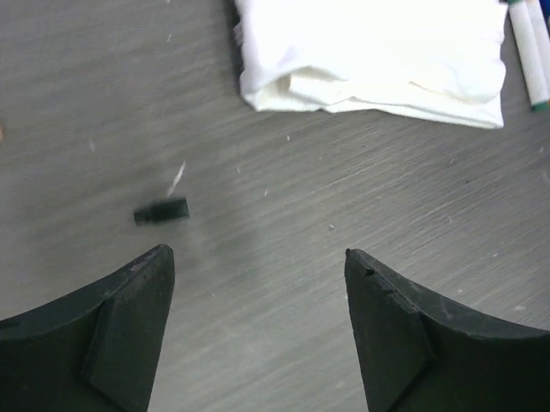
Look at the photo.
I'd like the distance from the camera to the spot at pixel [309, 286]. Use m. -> 0.272 metres.
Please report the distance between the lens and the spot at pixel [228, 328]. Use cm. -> The spot at pixel [228, 328] sits about 25.5 centimetres away.
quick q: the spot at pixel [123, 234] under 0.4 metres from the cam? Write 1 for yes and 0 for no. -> 1
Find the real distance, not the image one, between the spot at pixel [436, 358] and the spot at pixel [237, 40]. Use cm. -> About 22.6 centimetres.
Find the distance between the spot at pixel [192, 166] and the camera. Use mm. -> It's roughly 253 millimetres from the lens.
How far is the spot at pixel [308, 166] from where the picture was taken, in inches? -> I'd estimate 10.8 inches.
